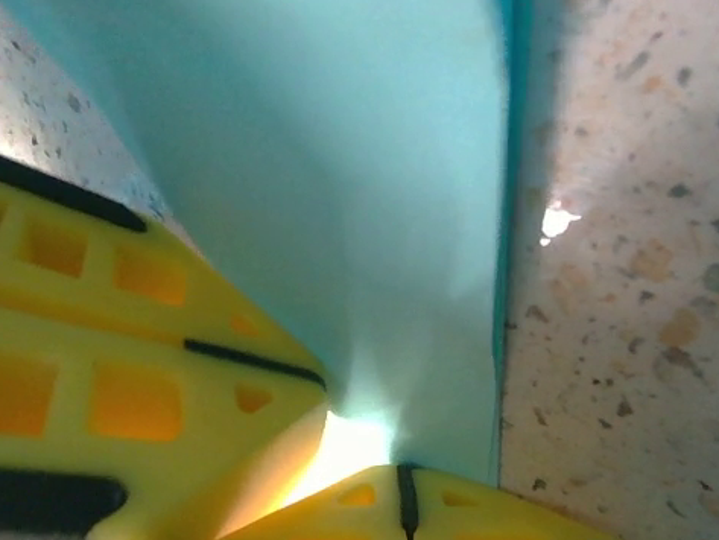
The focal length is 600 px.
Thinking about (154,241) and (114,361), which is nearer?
(114,361)

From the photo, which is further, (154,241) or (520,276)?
(154,241)

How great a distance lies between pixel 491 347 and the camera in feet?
0.225

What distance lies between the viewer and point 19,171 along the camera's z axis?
0.274ft

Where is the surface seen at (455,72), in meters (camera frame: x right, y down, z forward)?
(0.009, -0.019, 0.057)

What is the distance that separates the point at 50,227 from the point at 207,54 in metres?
0.030

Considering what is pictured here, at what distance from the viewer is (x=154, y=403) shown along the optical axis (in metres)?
0.070

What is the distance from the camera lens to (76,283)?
0.074 m

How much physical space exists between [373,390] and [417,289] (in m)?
0.021

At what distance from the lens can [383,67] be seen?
0.061 metres

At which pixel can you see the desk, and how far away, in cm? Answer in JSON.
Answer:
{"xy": [678, 210], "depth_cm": 4.9}

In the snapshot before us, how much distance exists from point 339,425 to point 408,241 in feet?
0.132

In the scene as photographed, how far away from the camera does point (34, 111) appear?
12.1 cm

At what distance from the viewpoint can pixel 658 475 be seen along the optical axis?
6.2cm

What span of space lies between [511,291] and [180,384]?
0.129ft

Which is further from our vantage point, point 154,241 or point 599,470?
point 154,241

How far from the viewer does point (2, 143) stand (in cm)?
13.7

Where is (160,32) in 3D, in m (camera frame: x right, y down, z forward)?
(-0.027, -0.033, 0.084)
